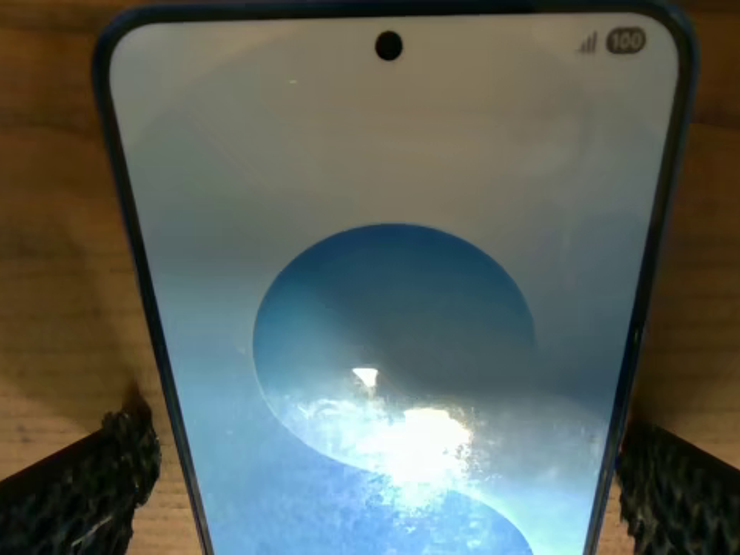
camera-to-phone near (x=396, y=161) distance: 6.5 centimeters.
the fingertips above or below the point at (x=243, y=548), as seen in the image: Above.
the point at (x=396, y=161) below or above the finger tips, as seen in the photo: Above.
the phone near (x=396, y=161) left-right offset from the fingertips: Right: 0.3 centimeters.
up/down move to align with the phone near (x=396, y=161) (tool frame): Up: 5.7 centimeters.
